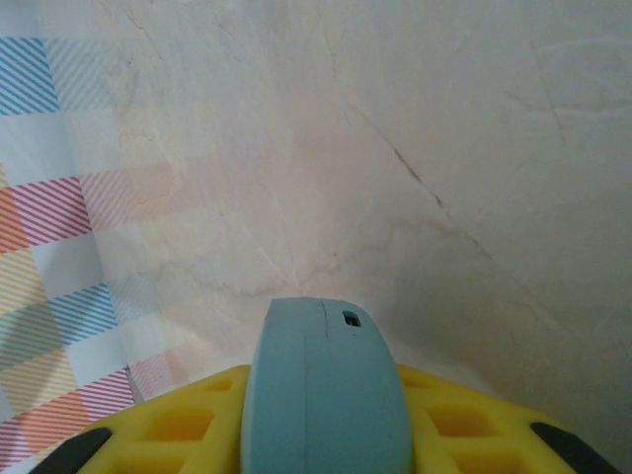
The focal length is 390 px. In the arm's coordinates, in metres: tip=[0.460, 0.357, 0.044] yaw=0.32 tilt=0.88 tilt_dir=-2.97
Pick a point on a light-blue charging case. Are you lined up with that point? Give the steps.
Light-blue charging case: pixel (326, 396)
Where the gripper would land if lowered straight down: (393, 340)
Error right in the picture ≈ 0.020 m, after correcting for the viewing angle (in raw pixels, the point is left of the landing spot)
Error up in the picture ≈ 0.018 m, after correcting for the viewing angle (in raw pixels, the point is below the landing spot)
Picture right, in the arm's axes = (cos(yaw), sin(yaw)) = (cos(0.32), sin(0.32)) = (0.949, 0.315)
Picture up, in the arm's axes = (-sin(yaw), cos(yaw)) = (-0.315, 0.949)
Move = error right × picture right + error up × picture up = 0.020 × (0.949, 0.315) + 0.018 × (-0.315, 0.949) = (0.013, 0.023) m
Target = tip + move = (0.460, 0.357) + (0.013, 0.023) = (0.473, 0.380) m
Distance to move = √(0.013² + 0.023²) = 0.026 m
Lined up (within 0.02 m)? 0.026 ≥ 0.02, so no
